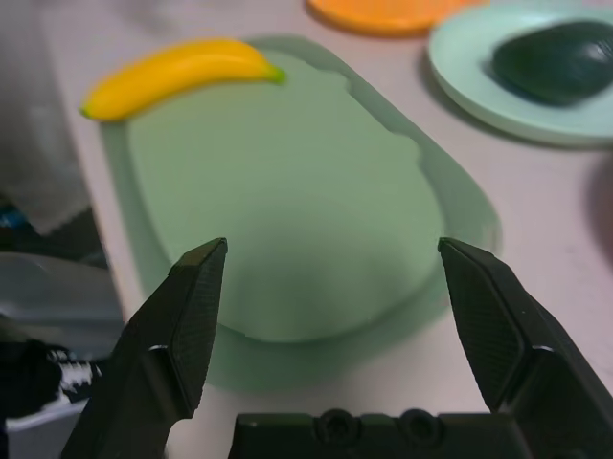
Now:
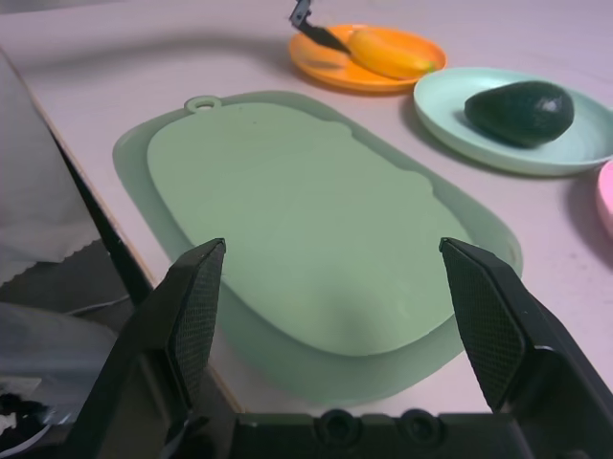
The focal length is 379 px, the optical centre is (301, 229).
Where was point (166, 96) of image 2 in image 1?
[163, 41]
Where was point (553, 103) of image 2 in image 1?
[599, 50]
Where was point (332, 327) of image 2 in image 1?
[258, 311]
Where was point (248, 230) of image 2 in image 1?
[204, 197]
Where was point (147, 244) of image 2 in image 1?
[104, 206]
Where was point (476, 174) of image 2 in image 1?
[483, 141]
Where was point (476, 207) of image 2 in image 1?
[468, 183]
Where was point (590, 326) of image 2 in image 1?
hidden
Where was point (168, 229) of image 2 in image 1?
[127, 191]
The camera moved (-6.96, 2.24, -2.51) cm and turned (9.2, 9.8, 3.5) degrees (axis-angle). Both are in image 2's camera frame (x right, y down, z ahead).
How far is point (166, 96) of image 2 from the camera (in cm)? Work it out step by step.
Same point in image 1: (163, 41)
Lens distortion: small
With the camera's turn undone = (163, 41) rotated by (-9.2, -9.8, -3.5) degrees = (86, 111)
Disparity in x = 86 − 166 = -80 px
Pixels from centre = 86 − 301 = -215 px
Depth = (focal length × move right − pixels from centre × move ahead) ÷ disparity = (379 × (-6.96) − (-215) × (-2.51)) ÷ (-80) = (-2637.84 − 539.65) ÷ (-80) = -3177.49 ÷ (-80) = 39.7 cm
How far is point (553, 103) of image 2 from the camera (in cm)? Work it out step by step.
Same point in image 1: (599, 50)
Lens distortion: small
With the camera's turn undone = (599, 50) rotated by (-9.2, -9.8, -3.5) degrees = (485, 121)
Disparity in x = 485 − 553 = -68 px
Pixels from centre = 485 − 301 = 184 px
Depth = (focal length × move right − pixels from centre × move ahead) ÷ disparity = (379 × (-6.96) − 184 × (-2.51)) ÷ (-68) = (-2637.84 − (-461.84)) ÷ (-68) = -2176 ÷ (-68) = 32.0 cm
